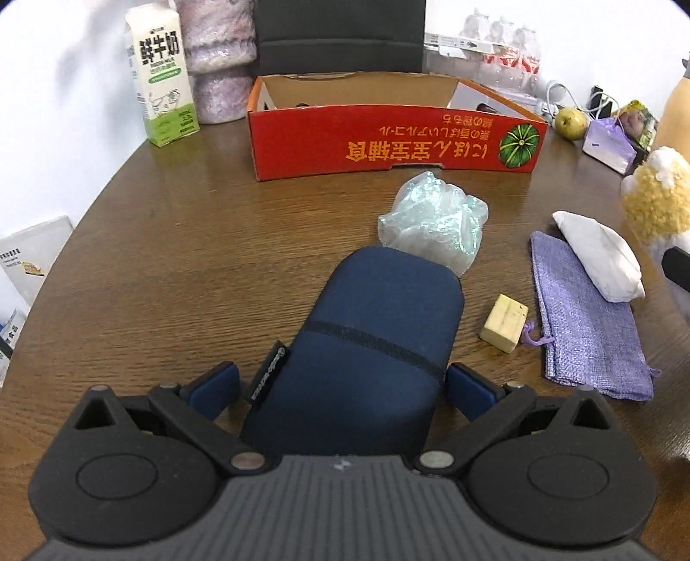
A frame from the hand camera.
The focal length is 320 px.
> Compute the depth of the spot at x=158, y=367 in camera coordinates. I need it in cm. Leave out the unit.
15.6
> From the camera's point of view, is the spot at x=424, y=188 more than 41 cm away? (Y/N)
N
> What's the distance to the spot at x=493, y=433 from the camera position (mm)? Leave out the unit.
68
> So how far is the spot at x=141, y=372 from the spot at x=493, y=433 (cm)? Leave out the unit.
17.4
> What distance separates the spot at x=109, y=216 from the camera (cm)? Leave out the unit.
26.5
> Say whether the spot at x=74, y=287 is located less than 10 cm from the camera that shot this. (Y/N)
N
